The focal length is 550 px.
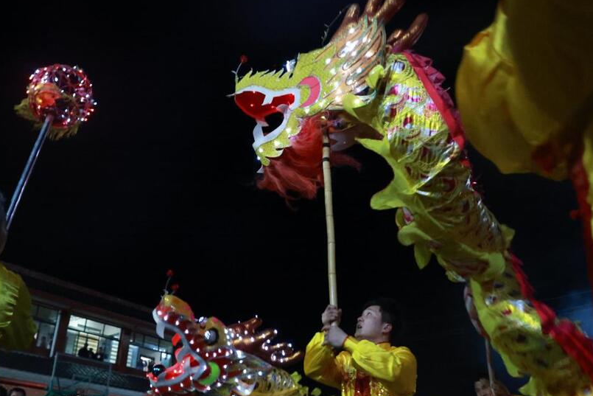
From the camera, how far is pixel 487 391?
5.13 meters

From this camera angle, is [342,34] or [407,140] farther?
[342,34]

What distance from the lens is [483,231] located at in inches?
106

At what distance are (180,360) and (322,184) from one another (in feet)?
18.3

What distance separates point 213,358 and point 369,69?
276 inches

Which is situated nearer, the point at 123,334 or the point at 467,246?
the point at 467,246

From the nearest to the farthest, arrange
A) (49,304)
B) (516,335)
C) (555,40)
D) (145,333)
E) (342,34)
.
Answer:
1. (555,40)
2. (516,335)
3. (342,34)
4. (49,304)
5. (145,333)

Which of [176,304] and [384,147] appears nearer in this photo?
[384,147]

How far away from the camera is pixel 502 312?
2347mm

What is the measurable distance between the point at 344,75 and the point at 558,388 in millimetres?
2029

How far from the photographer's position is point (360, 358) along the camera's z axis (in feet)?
10.2

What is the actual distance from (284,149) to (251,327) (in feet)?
26.6

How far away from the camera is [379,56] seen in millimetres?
3173

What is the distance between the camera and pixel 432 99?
9.00ft

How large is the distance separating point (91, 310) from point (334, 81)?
20.8 m

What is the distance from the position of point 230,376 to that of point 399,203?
27.6ft

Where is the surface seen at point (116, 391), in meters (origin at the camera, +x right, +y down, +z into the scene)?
(-6.96, 7.44, 20.78)

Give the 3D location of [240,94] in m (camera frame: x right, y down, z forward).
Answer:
(-0.39, -0.72, 3.86)

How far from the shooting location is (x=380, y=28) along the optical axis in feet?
10.7

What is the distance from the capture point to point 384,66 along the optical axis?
305 centimetres

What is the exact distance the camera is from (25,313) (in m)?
2.36

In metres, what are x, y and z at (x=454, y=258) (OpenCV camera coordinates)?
(0.76, 0.29, 2.69)

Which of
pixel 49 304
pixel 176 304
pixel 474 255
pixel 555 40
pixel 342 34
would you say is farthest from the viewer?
pixel 49 304
